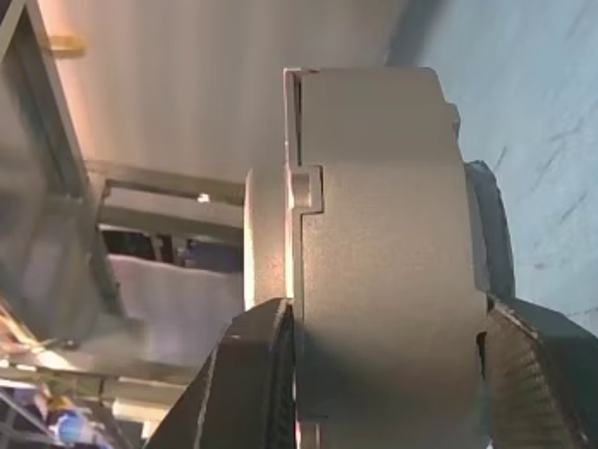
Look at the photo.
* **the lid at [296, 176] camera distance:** 10.3 centimeters
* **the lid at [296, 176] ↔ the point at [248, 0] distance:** 74.5 centimeters
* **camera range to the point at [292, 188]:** 10.2 centimeters
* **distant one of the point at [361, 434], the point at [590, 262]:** The point at [590, 262]
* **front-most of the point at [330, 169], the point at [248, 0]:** The point at [330, 169]
